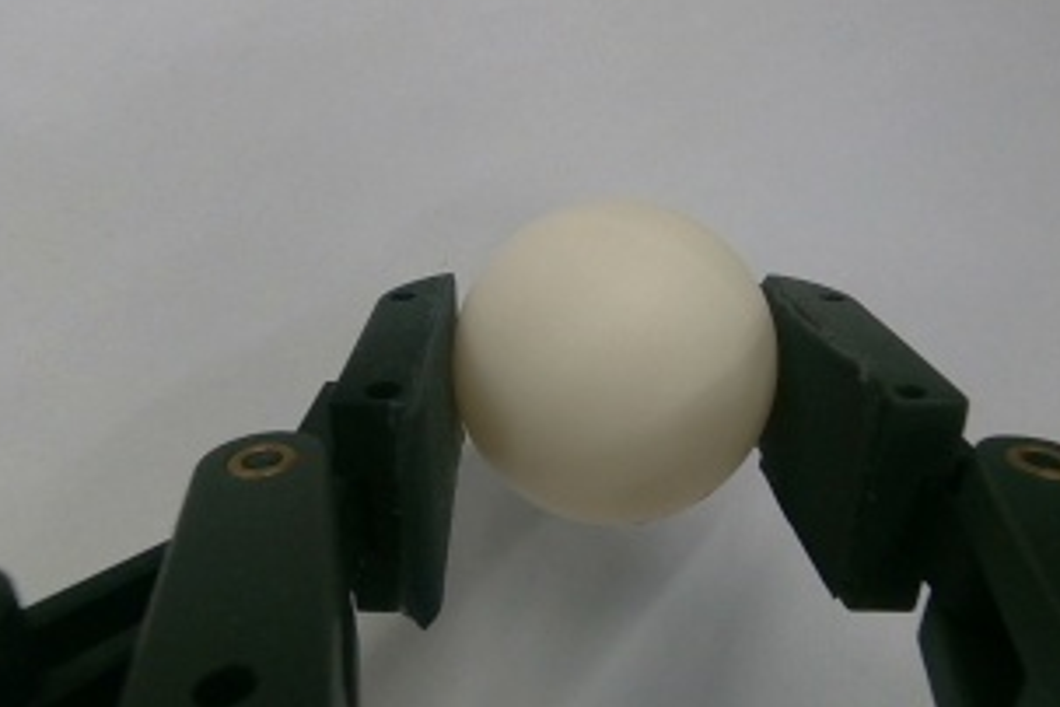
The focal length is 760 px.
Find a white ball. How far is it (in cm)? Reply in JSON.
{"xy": [613, 372], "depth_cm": 9.4}
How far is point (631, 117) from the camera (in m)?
0.156
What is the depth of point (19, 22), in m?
0.141
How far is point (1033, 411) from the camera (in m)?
0.148
